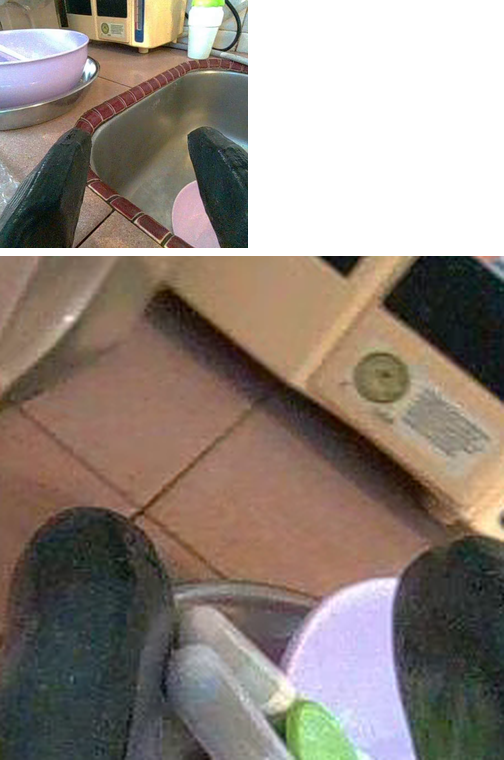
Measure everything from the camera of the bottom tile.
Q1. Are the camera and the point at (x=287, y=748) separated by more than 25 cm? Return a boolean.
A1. False

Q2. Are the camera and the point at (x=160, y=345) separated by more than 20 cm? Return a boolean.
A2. True

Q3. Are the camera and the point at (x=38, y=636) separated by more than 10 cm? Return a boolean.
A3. False

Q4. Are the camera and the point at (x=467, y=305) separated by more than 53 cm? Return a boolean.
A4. False

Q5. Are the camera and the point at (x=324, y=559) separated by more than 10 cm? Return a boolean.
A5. True

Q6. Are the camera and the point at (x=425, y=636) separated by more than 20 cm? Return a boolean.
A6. False

